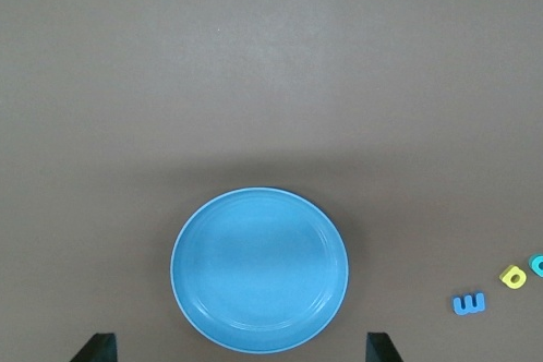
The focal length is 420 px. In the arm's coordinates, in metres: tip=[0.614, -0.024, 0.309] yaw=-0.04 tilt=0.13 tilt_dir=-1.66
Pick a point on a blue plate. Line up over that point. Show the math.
Blue plate: at (260, 262)
Where the gripper would land: (261, 175)
Gap right in the picture ≈ -0.004 m
Gap up in the picture ≈ -0.100 m
Picture right, in the arm's axes = (cos(yaw), sin(yaw)) = (cos(-0.04), sin(-0.04)) = (0.999, -0.040)
Picture up, in the arm's axes = (-sin(yaw), cos(yaw)) = (0.040, 0.999)
Move = gap right * picture right + gap up * picture up = -0.004 * (0.999, -0.040) + (-0.100) * (0.040, 0.999) = (-0.008, -0.100) m
Target = tip + move = (0.614, -0.024) + (-0.008, -0.100) = (0.606, -0.124) m
Length of the move = sqrt((-0.008)^2 + (-0.100)^2) = 0.100 m
Already lined up (within 0.02 m)? 0.100 >= 0.02, so no
